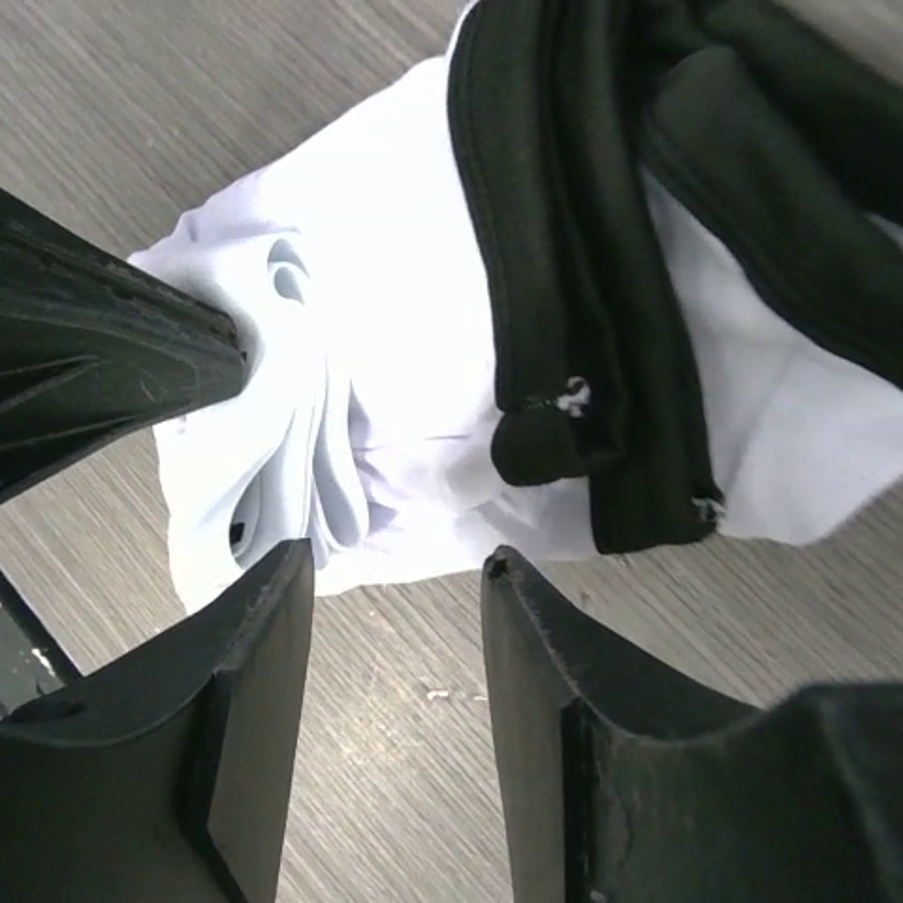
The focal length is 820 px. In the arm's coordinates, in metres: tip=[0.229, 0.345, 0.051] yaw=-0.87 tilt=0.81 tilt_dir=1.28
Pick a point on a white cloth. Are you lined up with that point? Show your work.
White cloth: at (337, 459)
Where the gripper would land if lowered straight down: (444, 529)
Offset right in the picture ~ -0.025 m
Offset up in the picture ~ 0.012 m
Picture right, in the arm's axes = (cos(yaw), sin(yaw)) = (cos(-0.87), sin(-0.87)) = (0.645, -0.764)
Picture up, in the arm's axes = (-sin(yaw), cos(yaw)) = (0.764, 0.645)
Move = offset right * picture right + offset up * picture up = -0.025 * (0.645, -0.764) + 0.012 * (0.764, 0.645) = (-0.007, 0.027) m
Goal = tip + move = (0.229, 0.345) + (-0.007, 0.027) = (0.222, 0.372) m
Length of the move = sqrt((-0.007)**2 + 0.027**2) = 0.028 m
Lined up (within 0.02 m)? 0.028 >= 0.02, so no
